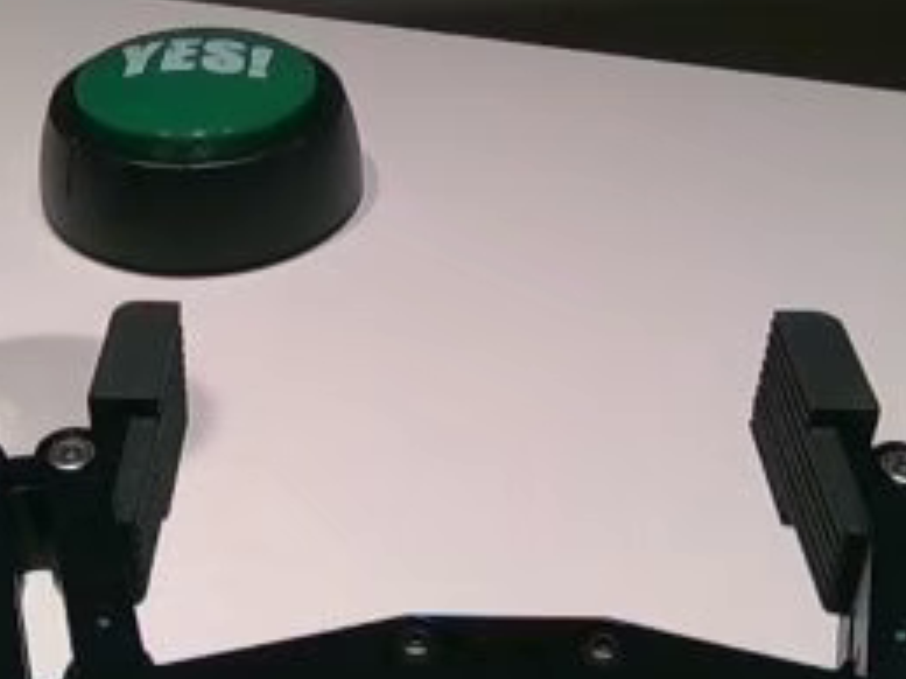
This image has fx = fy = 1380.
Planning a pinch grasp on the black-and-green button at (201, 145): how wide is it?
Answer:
8.1 cm
